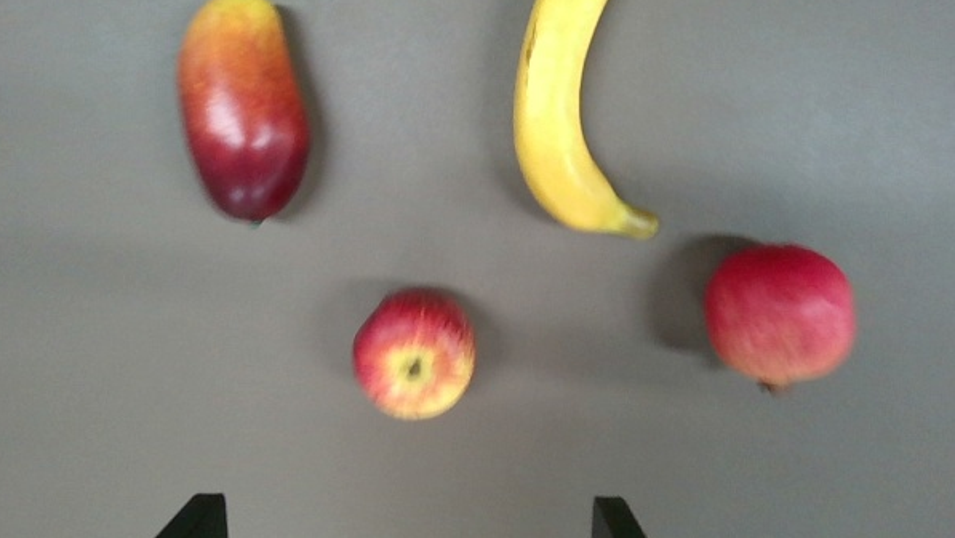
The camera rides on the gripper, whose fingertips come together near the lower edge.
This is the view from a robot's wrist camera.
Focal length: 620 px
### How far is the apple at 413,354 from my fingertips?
I'd put it at 7.2 in.

